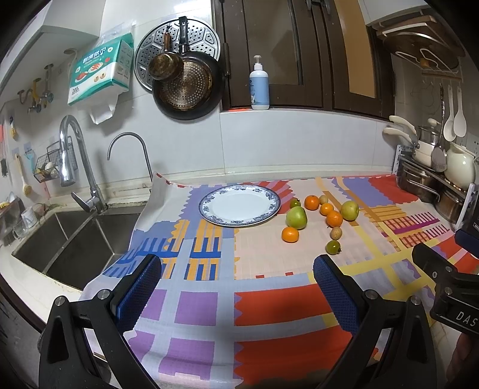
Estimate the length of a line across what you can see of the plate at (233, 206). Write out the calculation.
Physical span ≈ 21.7 cm
Opposite edges: (199, 205), (280, 205)
Apparent span = 280 − 199 = 81 px
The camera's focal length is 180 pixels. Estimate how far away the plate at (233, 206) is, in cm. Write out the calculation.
Distance = focal length × physical span ÷ apparent span = 180 × 21.7 ÷ 81 = 48.2 cm
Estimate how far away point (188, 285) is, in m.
0.280
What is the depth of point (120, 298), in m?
0.062
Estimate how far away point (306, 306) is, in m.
0.225
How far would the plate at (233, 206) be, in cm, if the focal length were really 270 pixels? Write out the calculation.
Distance = focal length × physical span ÷ apparent span = 270 × 21.7 ÷ 81 = 72.3 cm
